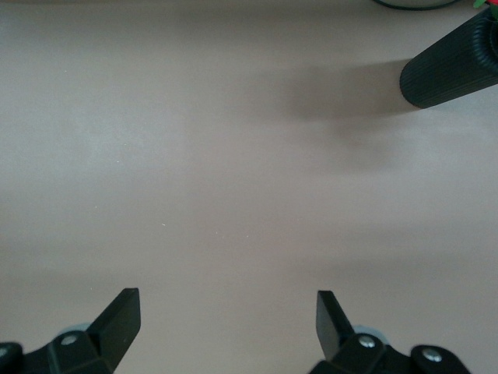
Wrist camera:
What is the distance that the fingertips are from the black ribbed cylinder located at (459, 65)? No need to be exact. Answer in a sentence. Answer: Distance from the claw tips to the black ribbed cylinder located at (459, 65) is estimated at 17 in.
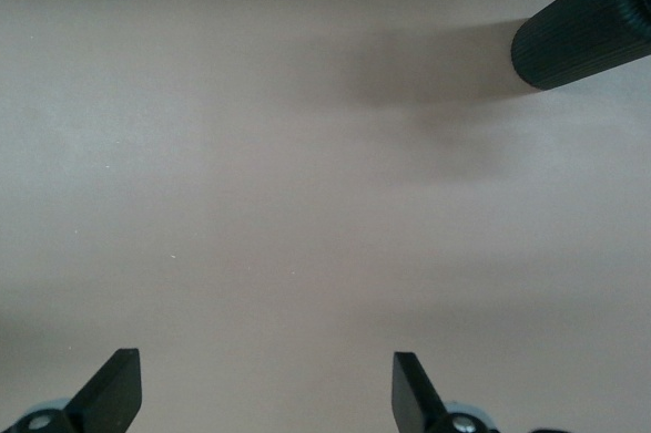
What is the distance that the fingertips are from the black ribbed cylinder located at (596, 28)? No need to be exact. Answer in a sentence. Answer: Distance from the claw tips to the black ribbed cylinder located at (596, 28) is estimated at 17 in.
